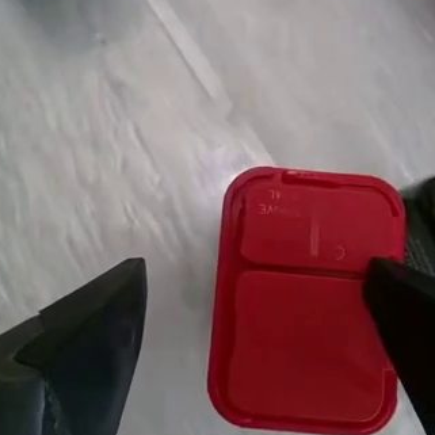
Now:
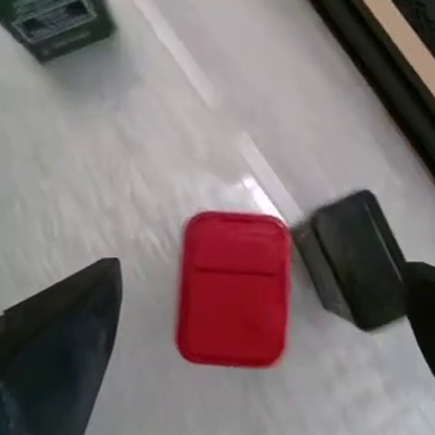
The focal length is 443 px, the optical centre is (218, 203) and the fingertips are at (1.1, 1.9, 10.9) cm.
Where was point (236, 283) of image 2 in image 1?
[309, 293]
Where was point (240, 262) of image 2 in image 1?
[315, 255]
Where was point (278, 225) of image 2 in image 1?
[384, 192]
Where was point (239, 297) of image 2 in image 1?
[314, 316]
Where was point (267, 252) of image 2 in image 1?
[365, 238]
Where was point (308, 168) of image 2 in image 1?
[368, 134]
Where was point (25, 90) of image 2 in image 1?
out of view
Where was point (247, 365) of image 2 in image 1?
[330, 431]
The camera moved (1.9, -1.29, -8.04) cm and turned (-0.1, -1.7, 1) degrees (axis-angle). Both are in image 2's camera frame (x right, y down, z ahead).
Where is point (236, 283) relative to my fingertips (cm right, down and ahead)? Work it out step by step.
In image 1: (309, 293)
Lens distortion: small
With the camera's turn undone = (309, 293) rotated by (0.1, 1.7, -1) degrees = (324, 291)
Disparity in x = 324 - 236 = 88 px
Pixels from centre = 324 - 218 = 106 px
Depth = (focal length * move right - pixels from centre * move ahead) / disparity = (443 * 1.9 - 106 * (-8.04)) / 88 = (841.7 - (-852.24)) / 88 = 1693.94 / 88 = 19.2 cm
Right of the camera = (x - centre x) * depth / focal length = (236 - 218) * 19.2 / 443 = 0.8 cm
Down from the camera = (y - centre y) * depth / focal length = (283 - 203) * 19.2 / 443 = 3.5 cm
Offset = (right, down, depth) - fingertips = (0.8, 3.5, 19.2) - (1.1, 1.9, 10.9) = (-0.3, 1.6, 8.3) cm
If I closed now, would that point be between the fingertips? no
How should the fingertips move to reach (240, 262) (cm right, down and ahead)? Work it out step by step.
In image 1: (315, 255)
Lens distortion: small
With the camera's turn undone = (315, 255) rotated by (0.1, 1.7, -1) degrees = (330, 253)
Disparity in x = 330 - 240 = 90 px
Pixels from centre = 330 - 218 = 112 px
Depth = (focal length * move right - pixels from centre * move ahead) / disparity = (443 * 1.9 - 112 * (-8.04)) / 90 = (841.7 - (-900.48)) / 90 = 1742.18 / 90 = 19.4 cm
Right of the camera = (x - centre x) * depth / focal length = (240 - 218) * 19.4 / 443 = 1.0 cm
Down from the camera = (y - centre y) * depth / focal length = (262 - 203) * 19.4 / 443 = 2.6 cm
Offset = (right, down, depth) - fingertips = (1.0, 2.6, 19.4) - (1.1, 1.9, 10.9) = (-0.1, 0.7, 8.5) cm
If I closed now, would that point be between the fingertips? no
